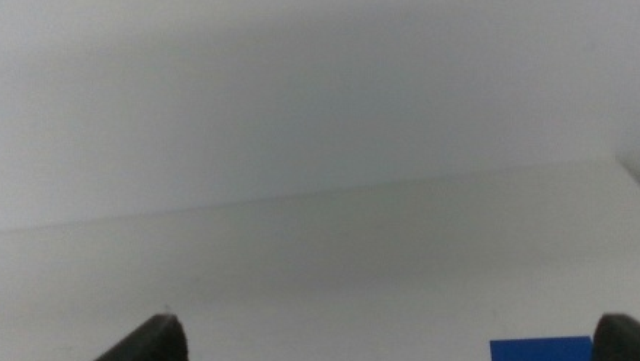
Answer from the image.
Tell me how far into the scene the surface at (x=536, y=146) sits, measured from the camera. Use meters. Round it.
0.65m
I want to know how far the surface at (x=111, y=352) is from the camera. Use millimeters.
101mm
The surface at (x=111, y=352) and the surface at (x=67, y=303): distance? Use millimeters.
475mm
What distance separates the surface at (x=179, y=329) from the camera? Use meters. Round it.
0.11m
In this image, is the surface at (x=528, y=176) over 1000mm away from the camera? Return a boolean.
false
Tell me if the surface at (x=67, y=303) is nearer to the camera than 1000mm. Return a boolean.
true
